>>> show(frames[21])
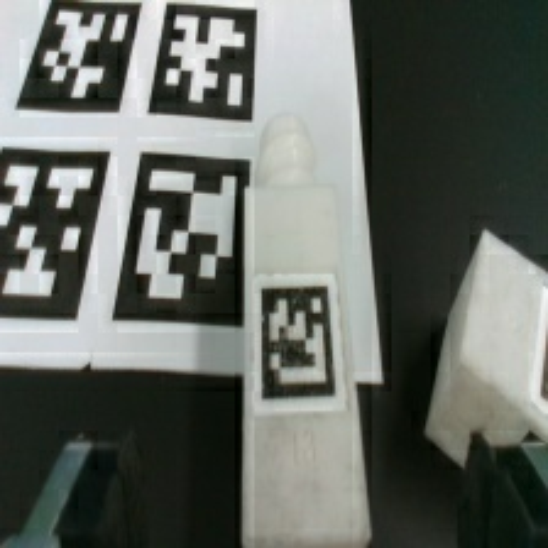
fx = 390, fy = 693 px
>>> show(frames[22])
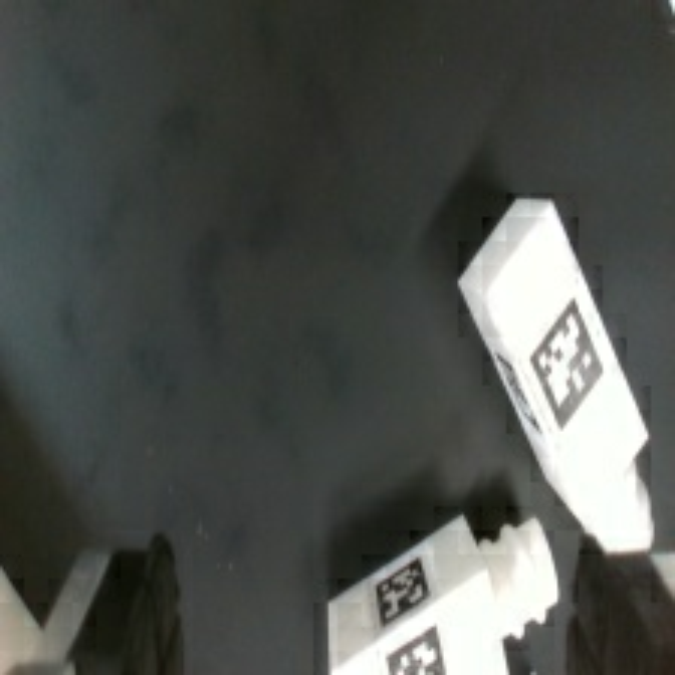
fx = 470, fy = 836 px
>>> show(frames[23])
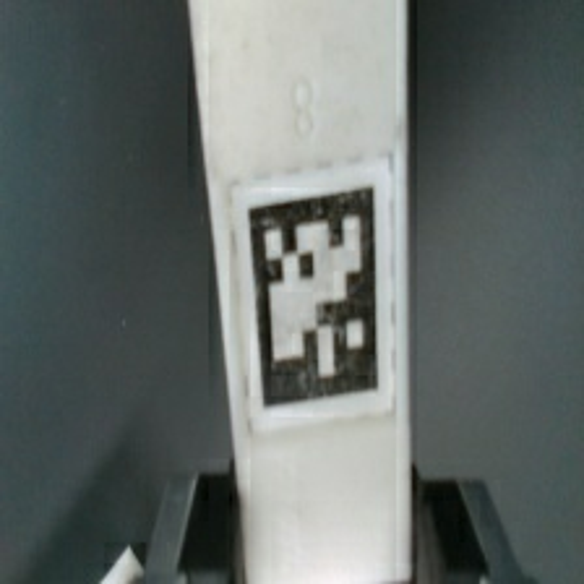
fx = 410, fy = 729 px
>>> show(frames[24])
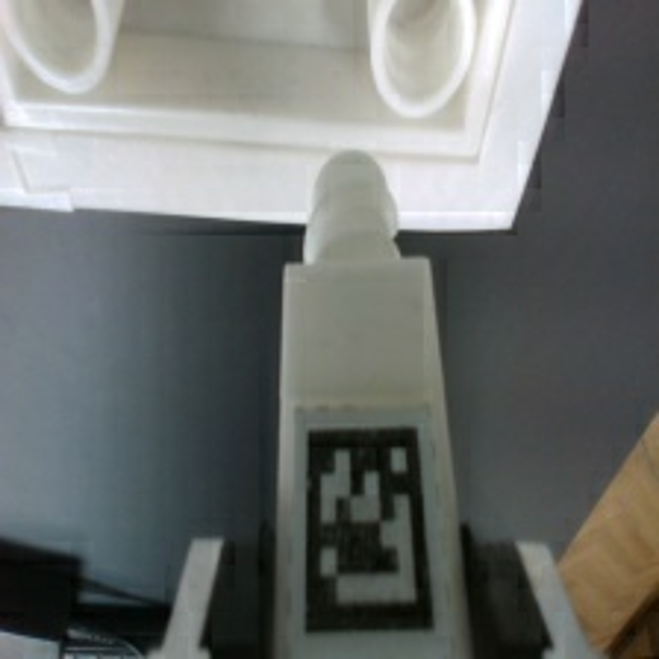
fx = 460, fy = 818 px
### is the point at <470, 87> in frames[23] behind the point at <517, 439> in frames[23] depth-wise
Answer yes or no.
no

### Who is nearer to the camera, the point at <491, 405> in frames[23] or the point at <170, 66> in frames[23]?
That's the point at <170, 66> in frames[23].

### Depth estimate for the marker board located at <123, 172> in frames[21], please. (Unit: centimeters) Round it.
Maybe 17 centimetres.

